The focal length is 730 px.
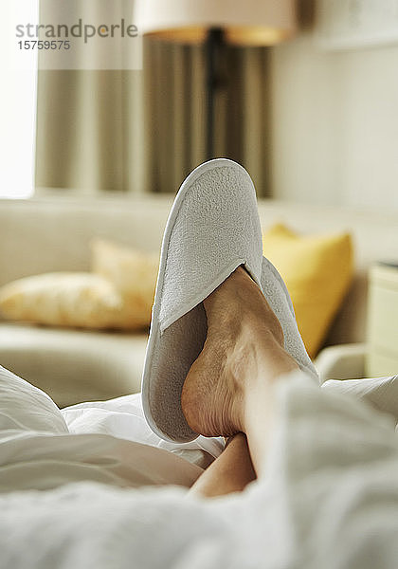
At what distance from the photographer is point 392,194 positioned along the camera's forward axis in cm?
266

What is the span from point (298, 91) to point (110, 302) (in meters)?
1.34

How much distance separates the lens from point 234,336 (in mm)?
1004

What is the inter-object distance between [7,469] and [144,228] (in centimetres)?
199

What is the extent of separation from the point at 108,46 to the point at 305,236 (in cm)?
137

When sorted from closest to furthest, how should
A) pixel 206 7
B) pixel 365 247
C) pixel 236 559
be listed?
pixel 236 559 < pixel 365 247 < pixel 206 7

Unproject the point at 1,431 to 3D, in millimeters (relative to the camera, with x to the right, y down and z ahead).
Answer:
(-199, 148, 731)

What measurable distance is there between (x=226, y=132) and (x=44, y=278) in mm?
1306

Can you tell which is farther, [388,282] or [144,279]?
[144,279]

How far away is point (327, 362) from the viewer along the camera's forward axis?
6.28ft

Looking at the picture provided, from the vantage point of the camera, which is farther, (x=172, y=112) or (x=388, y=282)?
(x=172, y=112)

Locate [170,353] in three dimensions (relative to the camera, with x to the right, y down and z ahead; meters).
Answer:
(-0.04, 0.10, 1.10)

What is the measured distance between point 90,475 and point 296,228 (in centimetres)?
184

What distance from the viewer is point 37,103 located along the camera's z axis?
3.09 meters

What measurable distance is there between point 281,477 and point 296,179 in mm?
2862

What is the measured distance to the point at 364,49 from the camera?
271 cm

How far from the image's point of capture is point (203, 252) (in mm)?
1157

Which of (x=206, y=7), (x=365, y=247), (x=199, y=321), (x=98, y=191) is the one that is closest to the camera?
(x=199, y=321)

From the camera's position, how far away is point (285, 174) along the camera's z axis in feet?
10.5

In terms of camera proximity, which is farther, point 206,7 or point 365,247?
point 206,7

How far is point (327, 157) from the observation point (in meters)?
2.97

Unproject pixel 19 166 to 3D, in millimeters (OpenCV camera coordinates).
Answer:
(-782, -513, 3164)

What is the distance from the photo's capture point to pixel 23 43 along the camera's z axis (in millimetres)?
2951
